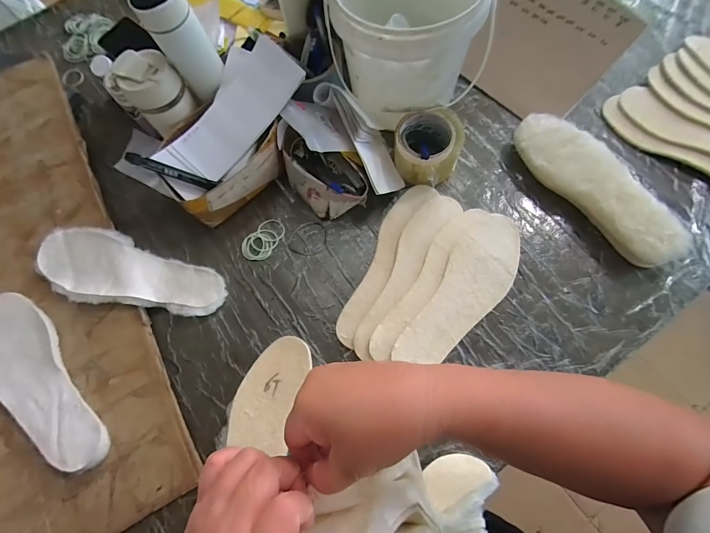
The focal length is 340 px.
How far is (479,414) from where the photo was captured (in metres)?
0.21

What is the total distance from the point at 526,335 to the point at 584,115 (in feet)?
1.27

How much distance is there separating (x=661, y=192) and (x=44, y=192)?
0.99 metres

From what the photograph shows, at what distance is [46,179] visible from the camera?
22.79 inches

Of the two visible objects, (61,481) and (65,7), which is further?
(65,7)

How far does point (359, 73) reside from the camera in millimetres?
500

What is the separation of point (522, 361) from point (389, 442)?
333mm

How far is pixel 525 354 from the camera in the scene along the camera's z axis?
1.522ft

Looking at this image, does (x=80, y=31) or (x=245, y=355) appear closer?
(x=245, y=355)

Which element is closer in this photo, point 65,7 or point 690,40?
point 690,40

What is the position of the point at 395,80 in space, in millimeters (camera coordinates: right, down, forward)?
(56, -260, 473)

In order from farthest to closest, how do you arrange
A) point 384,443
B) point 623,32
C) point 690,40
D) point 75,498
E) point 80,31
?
point 80,31 > point 690,40 > point 623,32 > point 75,498 > point 384,443

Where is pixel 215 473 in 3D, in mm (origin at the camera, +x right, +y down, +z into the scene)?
(-92, 137, 224)

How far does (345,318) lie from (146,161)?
1.205ft

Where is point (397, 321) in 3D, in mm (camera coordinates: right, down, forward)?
(60, 77, 476)

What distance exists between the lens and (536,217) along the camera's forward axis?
0.52m

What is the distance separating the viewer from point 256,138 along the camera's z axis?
0.51m

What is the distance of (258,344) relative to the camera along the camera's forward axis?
1.640 ft

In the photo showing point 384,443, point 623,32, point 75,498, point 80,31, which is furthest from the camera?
point 80,31

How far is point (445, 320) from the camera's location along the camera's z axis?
47.7 cm

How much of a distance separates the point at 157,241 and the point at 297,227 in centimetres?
23.4

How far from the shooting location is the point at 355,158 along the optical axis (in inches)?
19.76

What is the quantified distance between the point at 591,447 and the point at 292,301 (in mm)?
392
